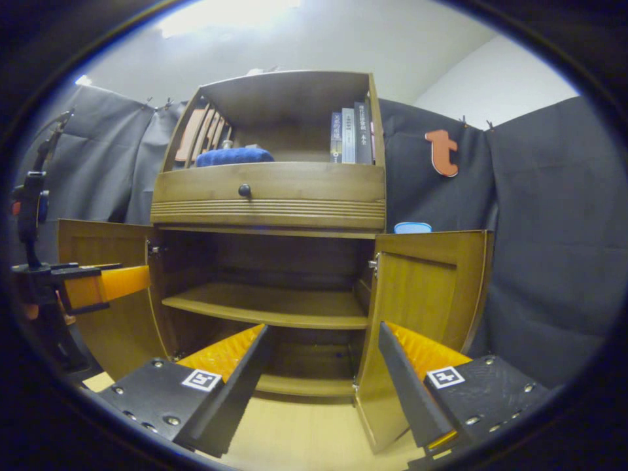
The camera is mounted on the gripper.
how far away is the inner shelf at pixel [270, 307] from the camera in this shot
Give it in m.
0.471m
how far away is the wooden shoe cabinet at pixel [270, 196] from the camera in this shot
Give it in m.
0.394m
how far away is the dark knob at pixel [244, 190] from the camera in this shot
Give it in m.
0.382m
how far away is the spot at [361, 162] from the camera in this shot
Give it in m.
0.511m
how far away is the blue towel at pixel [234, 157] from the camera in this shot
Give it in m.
0.432m
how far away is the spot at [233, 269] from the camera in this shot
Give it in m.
0.685m
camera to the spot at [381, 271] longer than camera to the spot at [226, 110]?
No
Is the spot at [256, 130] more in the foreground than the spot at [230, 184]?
No
